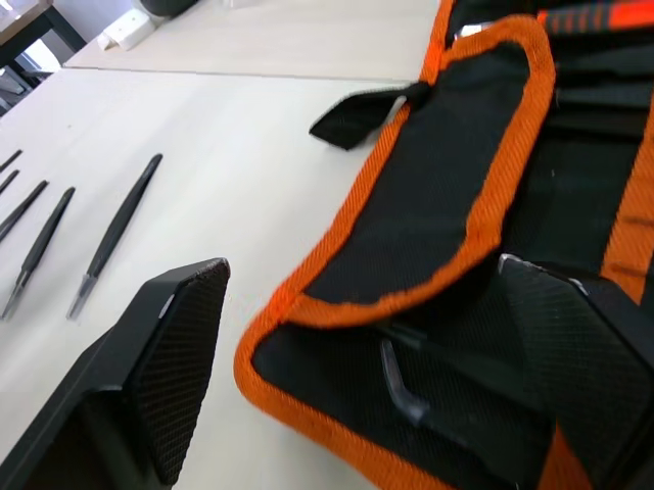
**Question:** Could you check if the spot at (442, 315) is closer to the camera than 20 centimetres?
**Answer:** yes

**Question:** Can you tell me which is farther away, the spot at (428, 393) or the table located at (113, 230)? Tell me briefly.
**Answer:** Farther: the table located at (113, 230)

**Question:** Which is the closer of the two, the spot at (497, 179) or the spot at (399, 413)? Tell me briefly.
**Answer:** Looks like the spot at (399, 413).

**Question:** Camera-to-spot at (625, 179) range? A rough figure will do. Tell me briefly.
**Answer:** Roughly 12 centimetres.

